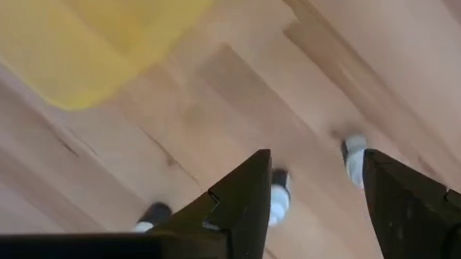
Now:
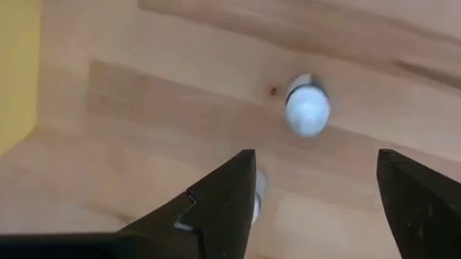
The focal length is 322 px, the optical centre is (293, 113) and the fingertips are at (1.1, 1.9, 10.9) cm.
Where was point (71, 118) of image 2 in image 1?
[183, 73]
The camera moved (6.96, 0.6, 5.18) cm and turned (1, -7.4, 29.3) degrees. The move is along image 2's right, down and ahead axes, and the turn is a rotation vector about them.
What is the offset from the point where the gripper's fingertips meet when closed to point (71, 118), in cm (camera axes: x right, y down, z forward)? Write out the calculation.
Same point in image 1: (183, 73)
Lens distortion: small
Without the rotation = (183, 73) rotated by (-1, 7.4, -29.3) degrees = (222, 126)
Disparity in x = 222 - 71 = 151 px
Pixels from centre = 222 - 293 = -71 px
Depth = (focal length · move right - pixels from centre · move ahead) / disparity = (322 · 6.96 - (-71) · 5.18) / 151 = (2241.12 - (-367.78)) / 151 = 2608.9 / 151 = 17.3 cm
Right of the camera = (x - centre x) · depth / focal length = (71 - 293) · 17.3 / 322 = -11.9 cm
Down from the camera = (y - centre y) · depth / focal length = (118 - 113) · 17.3 / 322 = 0.3 cm
From the fingertips = (right, down, depth) - fingertips = (-11.9, 0.3, 17.3) - (1.1, 1.9, 10.9) = (-13.0, -1.6, 6.4) cm
Would the fingertips close on that exact spot? no
